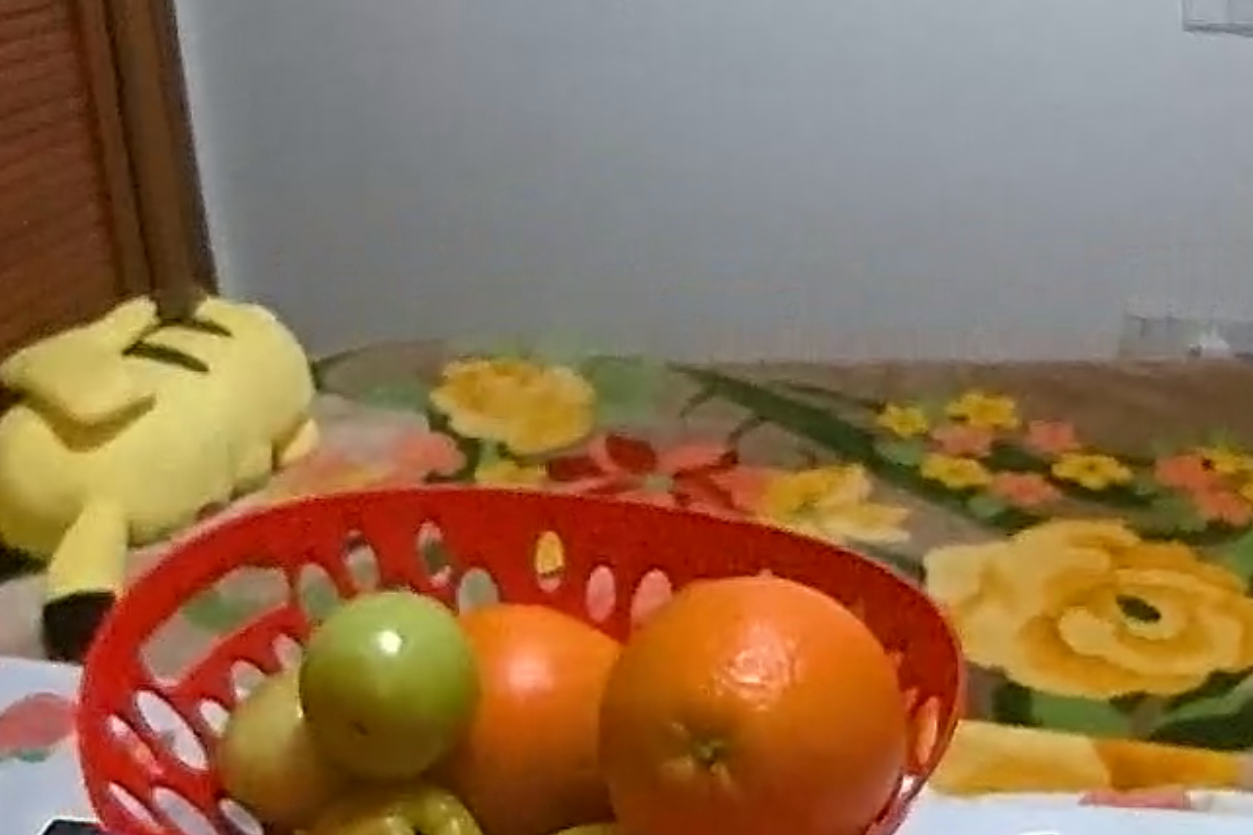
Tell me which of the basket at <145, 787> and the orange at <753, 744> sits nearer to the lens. The orange.
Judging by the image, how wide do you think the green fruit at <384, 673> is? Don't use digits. Five centimetres.
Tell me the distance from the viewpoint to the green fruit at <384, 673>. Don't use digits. Thirty-one centimetres.
